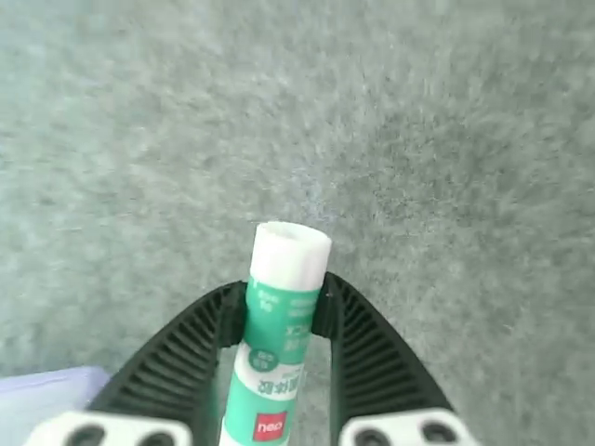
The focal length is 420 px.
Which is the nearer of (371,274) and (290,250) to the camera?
(290,250)

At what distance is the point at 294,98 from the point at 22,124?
12.4 centimetres

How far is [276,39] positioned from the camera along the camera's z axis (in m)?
0.176

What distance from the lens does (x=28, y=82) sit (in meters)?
0.188

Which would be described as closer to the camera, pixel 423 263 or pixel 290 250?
pixel 290 250

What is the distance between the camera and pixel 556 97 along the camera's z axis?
0.550 ft

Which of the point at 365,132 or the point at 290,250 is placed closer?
the point at 290,250

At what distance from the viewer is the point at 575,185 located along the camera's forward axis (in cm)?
17.0

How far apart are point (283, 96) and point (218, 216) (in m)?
0.059

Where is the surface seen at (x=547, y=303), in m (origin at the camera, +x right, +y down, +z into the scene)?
(0.101, 0.033, 0.176)

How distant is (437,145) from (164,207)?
0.121 metres

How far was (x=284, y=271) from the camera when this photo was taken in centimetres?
11.7

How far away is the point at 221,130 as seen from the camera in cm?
18.2

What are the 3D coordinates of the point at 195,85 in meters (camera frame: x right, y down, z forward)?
(-0.047, -0.060, 0.181)

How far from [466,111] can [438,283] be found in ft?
0.237

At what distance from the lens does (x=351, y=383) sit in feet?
0.297

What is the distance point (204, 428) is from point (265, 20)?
156 mm

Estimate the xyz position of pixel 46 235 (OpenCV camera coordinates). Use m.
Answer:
(-0.120, 0.005, 0.194)

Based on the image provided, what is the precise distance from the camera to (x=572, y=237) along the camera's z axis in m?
0.172

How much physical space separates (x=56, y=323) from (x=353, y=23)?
18.9 cm

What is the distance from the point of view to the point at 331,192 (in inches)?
7.07
